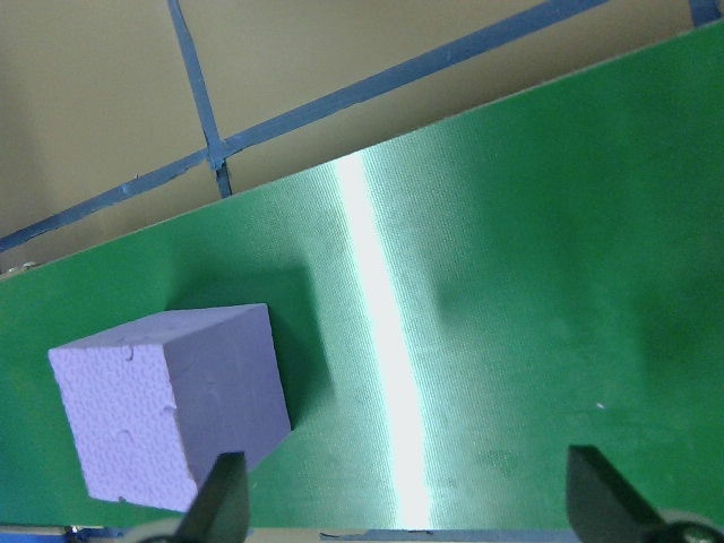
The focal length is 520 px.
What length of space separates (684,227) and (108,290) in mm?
250

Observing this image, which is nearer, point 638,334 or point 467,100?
point 638,334

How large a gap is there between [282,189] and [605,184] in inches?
4.71

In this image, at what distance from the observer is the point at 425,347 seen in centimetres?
19.9

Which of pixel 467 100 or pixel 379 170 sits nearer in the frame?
pixel 379 170

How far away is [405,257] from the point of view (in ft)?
0.643

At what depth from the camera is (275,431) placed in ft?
0.721

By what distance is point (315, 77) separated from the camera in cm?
27.0

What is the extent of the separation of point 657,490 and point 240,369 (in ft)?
0.501

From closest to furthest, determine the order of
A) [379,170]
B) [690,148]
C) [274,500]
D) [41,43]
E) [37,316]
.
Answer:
[690,148] → [379,170] → [274,500] → [37,316] → [41,43]

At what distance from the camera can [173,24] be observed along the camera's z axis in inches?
11.83

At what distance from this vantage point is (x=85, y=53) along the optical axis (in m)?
0.332

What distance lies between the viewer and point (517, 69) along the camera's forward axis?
0.230 metres

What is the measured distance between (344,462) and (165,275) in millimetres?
118

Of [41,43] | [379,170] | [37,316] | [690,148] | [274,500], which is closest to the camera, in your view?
[690,148]

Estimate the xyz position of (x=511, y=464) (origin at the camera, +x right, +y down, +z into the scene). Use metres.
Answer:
(0.053, 0.070, 0.190)

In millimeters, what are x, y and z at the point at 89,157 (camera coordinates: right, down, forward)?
(-183, -75, 346)

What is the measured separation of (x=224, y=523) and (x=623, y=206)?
0.145m

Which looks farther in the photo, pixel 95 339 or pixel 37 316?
pixel 37 316

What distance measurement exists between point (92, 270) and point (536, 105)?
8.77 inches

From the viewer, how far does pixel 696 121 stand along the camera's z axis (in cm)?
15.2

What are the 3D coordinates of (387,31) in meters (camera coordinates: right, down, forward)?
(0.010, -0.115, 0.250)

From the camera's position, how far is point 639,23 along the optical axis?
8.21 inches
